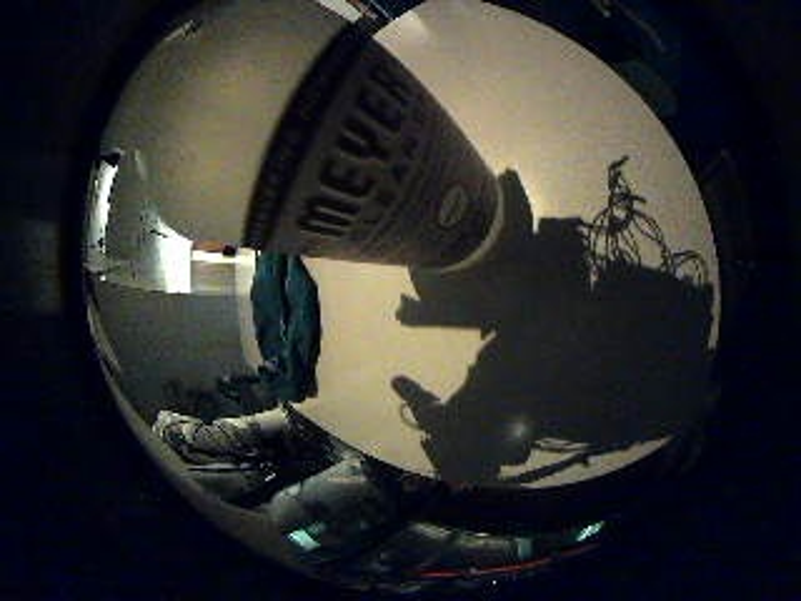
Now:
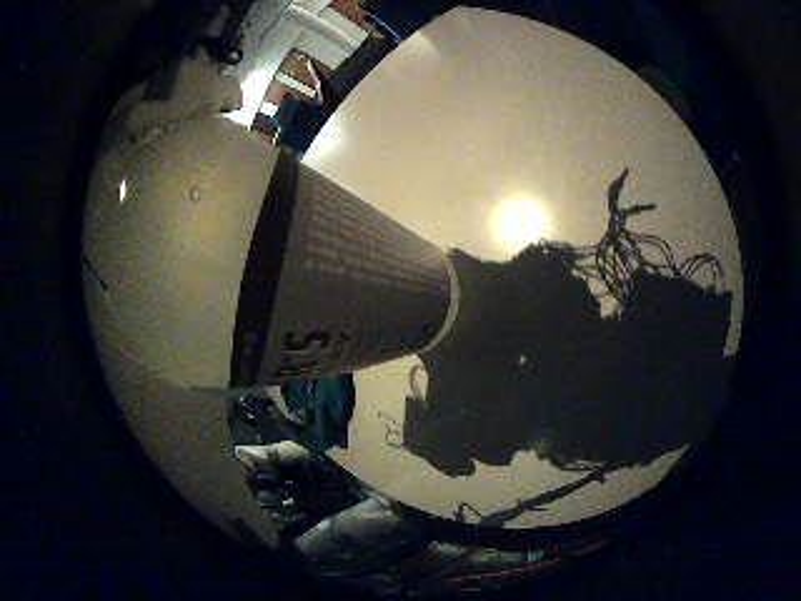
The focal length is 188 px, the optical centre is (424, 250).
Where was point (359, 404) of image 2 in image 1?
[330, 339]
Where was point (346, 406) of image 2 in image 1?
[312, 341]
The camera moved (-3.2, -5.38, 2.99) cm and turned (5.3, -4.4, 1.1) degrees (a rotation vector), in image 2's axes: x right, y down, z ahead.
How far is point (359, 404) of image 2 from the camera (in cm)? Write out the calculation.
Match in image 1: (330, 339)
Lens distortion: too large to triangulate
Depth by eye ≈ 18.5 cm
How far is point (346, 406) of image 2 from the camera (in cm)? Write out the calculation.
Match in image 1: (312, 341)
Lens distortion: too large to triangulate
Depth by eye ≈ 18.2 cm
